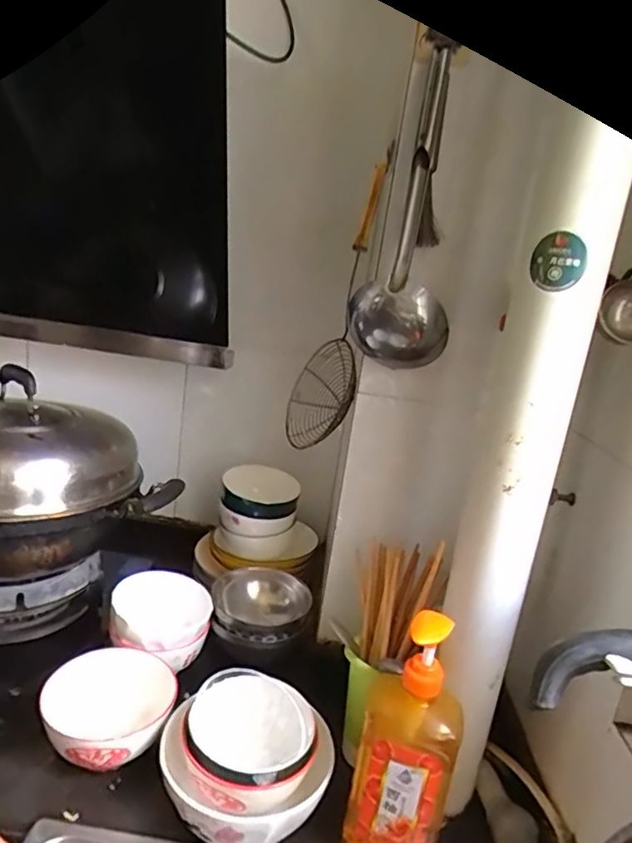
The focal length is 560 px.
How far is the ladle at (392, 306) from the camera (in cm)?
64.0
